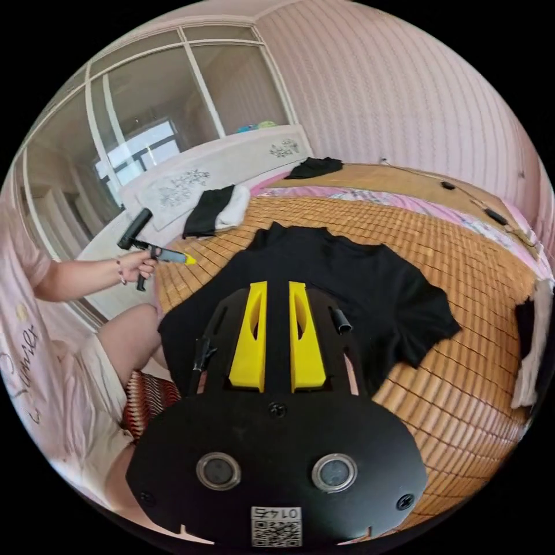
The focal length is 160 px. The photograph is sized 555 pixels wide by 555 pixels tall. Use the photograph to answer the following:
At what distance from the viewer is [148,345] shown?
0.442m

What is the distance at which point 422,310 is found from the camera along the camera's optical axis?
226 mm

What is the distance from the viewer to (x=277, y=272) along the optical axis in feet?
1.386

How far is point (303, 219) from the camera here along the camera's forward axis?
24.08 inches

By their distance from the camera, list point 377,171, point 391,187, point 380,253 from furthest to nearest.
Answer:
point 377,171, point 391,187, point 380,253

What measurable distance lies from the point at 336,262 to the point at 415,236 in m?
0.280

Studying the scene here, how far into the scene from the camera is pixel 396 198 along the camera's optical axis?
56.8 cm

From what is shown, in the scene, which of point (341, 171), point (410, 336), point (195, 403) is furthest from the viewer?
point (341, 171)

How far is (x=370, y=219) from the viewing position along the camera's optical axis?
491 mm

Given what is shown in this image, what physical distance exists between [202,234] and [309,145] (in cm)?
175.0

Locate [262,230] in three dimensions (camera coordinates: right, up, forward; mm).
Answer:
(-59, 192, 569)

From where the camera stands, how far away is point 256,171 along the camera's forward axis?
1284 millimetres

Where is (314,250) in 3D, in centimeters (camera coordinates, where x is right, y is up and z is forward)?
(10.0, 9.3, 44.7)

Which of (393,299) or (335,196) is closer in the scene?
(393,299)

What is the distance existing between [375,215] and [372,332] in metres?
0.466

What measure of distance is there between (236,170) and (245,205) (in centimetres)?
71.8

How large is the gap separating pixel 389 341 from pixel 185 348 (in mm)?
424

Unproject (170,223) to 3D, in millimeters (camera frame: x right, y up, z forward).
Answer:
(-817, 450, 1014)

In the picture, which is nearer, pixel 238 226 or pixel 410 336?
pixel 410 336

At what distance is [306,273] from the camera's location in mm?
393

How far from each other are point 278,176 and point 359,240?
1360 millimetres

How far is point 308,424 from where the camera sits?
3.9 cm

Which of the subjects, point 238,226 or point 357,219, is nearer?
point 357,219
